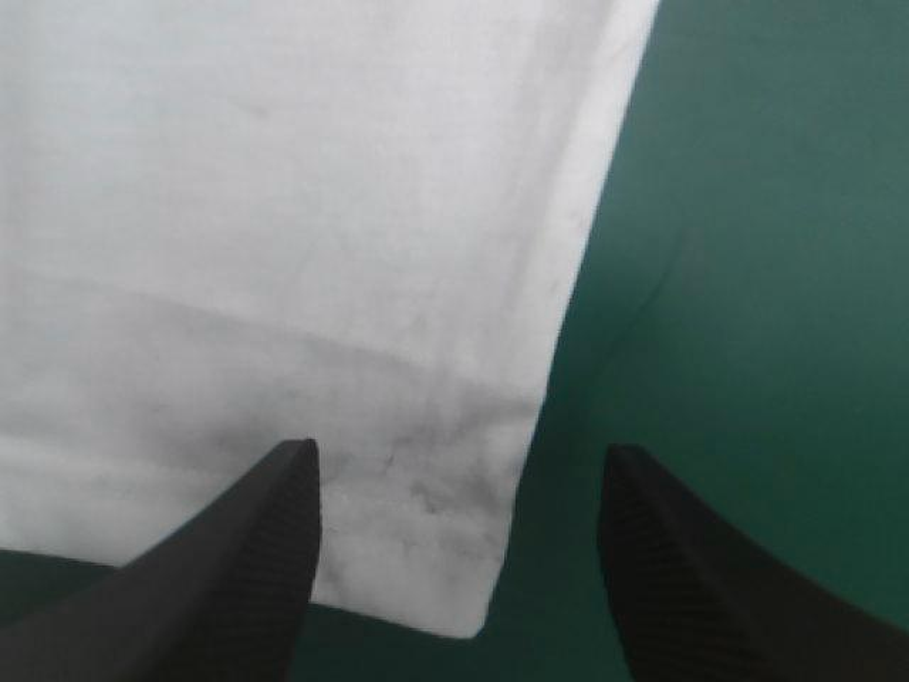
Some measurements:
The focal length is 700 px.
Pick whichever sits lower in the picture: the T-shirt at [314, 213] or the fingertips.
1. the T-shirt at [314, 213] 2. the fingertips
2
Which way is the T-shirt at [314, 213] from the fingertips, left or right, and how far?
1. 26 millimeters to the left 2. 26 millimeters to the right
1
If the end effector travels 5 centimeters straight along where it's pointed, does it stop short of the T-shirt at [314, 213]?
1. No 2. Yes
1
